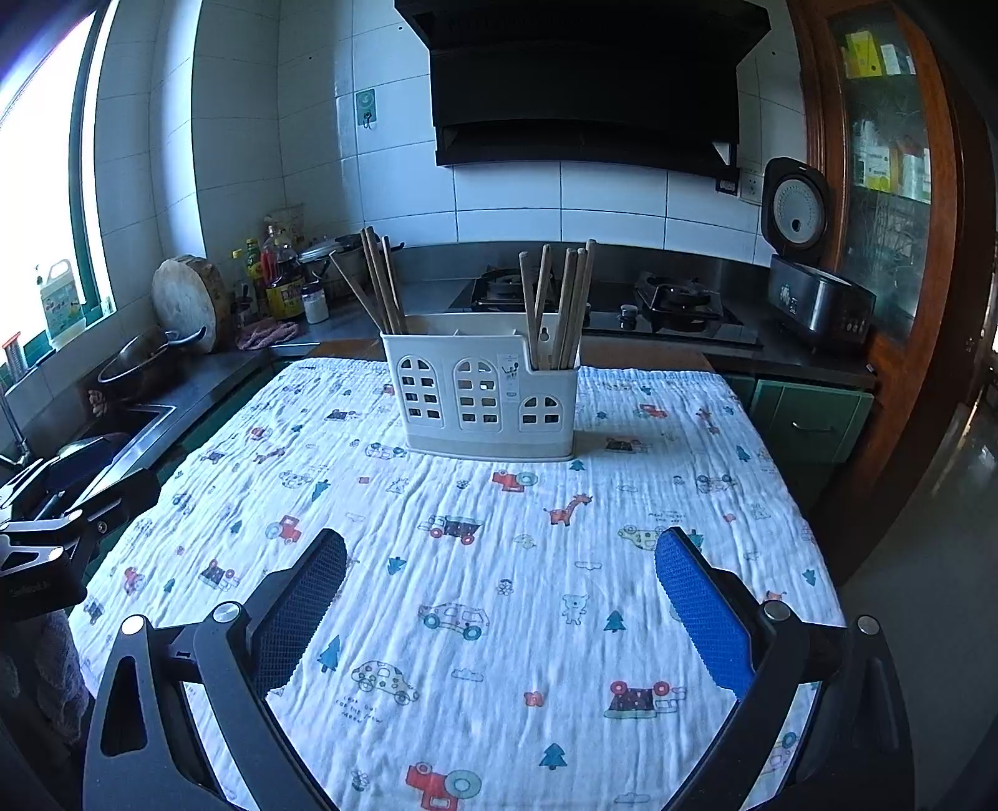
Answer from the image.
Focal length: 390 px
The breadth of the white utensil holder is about seven inches.
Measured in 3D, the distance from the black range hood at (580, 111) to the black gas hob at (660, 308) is twenty-three inches.
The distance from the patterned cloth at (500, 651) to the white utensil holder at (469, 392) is nine inches.
